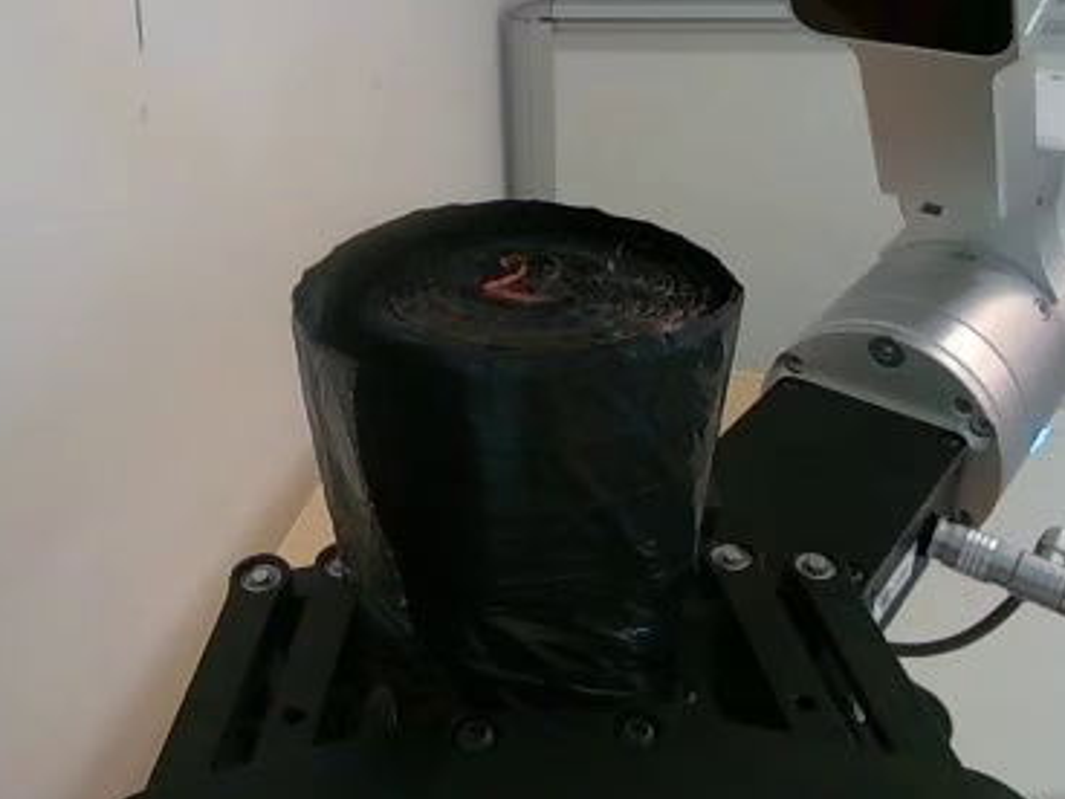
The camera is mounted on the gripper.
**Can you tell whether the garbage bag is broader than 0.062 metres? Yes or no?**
no

